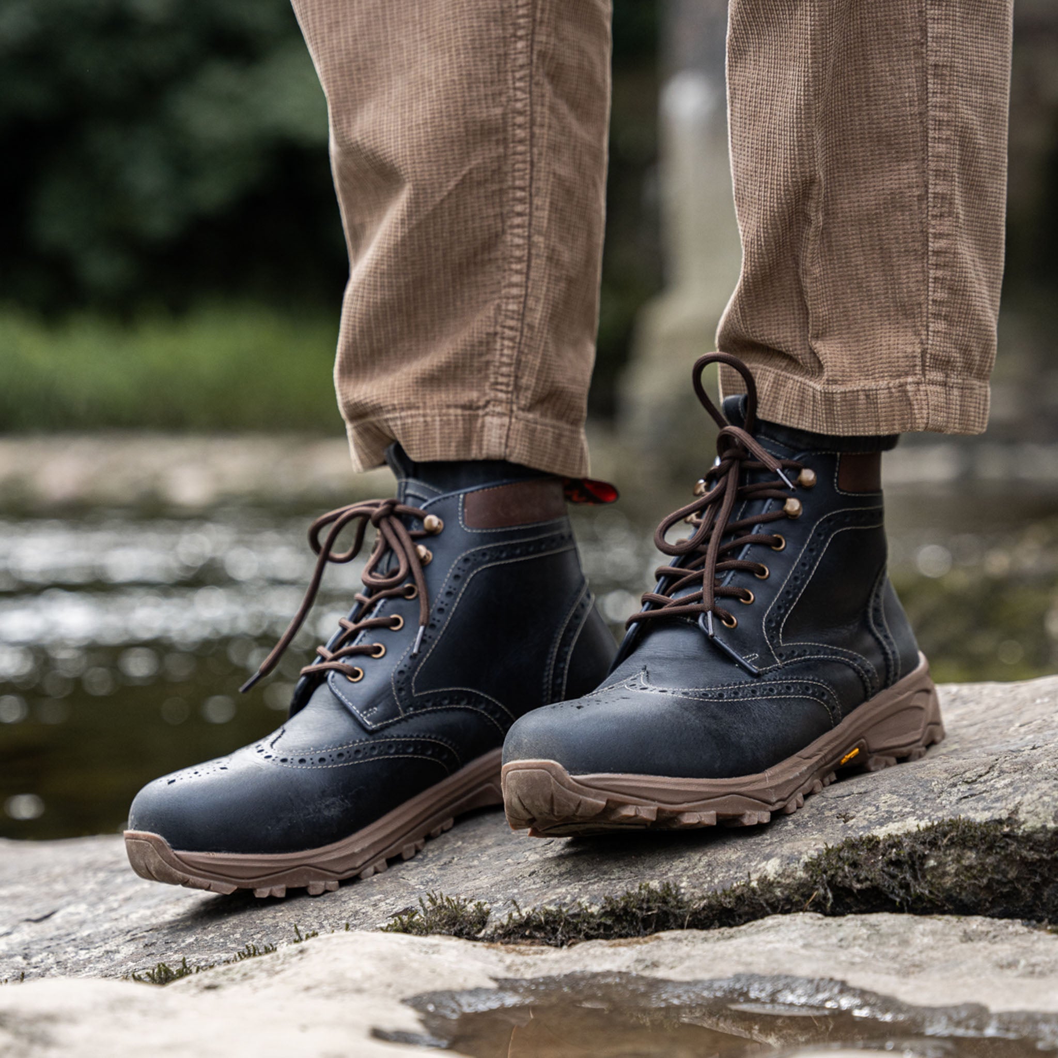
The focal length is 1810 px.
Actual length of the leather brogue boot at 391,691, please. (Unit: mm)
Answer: 297
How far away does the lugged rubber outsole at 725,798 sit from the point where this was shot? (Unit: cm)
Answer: 89.6
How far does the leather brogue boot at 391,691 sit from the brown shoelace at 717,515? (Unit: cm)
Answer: 20.2
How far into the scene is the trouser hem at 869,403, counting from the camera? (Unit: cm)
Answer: 94.1
